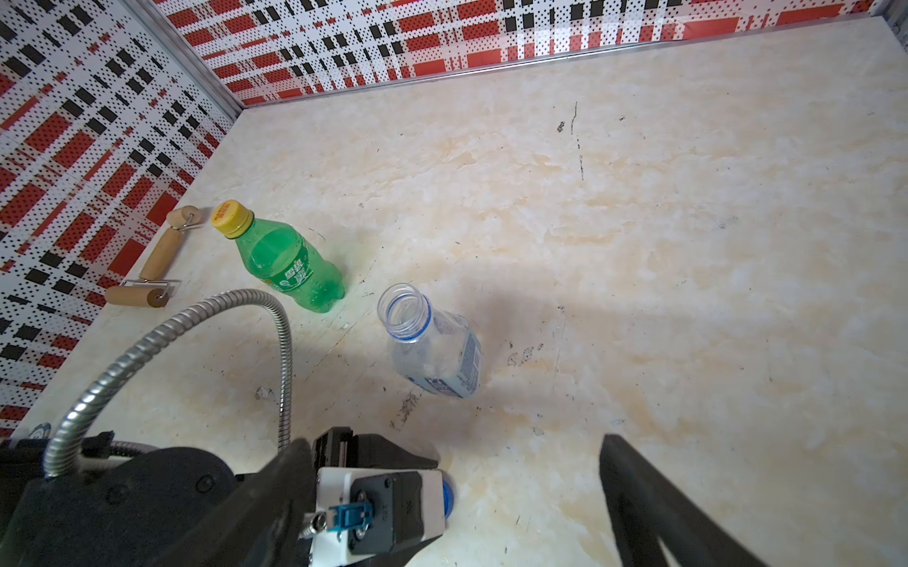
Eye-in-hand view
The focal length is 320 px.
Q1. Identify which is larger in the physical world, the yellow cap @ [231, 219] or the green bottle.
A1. The green bottle.

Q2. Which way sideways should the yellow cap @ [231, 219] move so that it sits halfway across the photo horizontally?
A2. Right.

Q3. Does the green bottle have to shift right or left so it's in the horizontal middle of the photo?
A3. Right.

